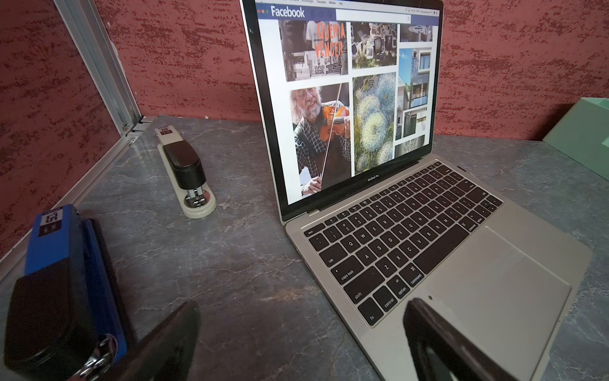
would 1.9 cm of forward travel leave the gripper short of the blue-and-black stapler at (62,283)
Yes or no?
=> yes
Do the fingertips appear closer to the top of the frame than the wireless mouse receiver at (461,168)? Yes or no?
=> no
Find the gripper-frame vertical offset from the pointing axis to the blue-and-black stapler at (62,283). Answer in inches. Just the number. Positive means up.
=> -0.8
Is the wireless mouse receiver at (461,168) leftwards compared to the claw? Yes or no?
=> no
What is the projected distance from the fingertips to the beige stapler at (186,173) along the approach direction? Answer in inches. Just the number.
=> 5.3
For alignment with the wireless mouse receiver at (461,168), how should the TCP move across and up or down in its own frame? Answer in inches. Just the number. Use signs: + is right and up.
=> (10.4, -1.7)
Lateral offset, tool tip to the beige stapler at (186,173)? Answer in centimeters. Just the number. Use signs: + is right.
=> -11.5
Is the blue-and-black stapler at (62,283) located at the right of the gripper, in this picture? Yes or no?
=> no
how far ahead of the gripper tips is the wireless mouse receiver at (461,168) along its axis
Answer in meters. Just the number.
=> 0.266
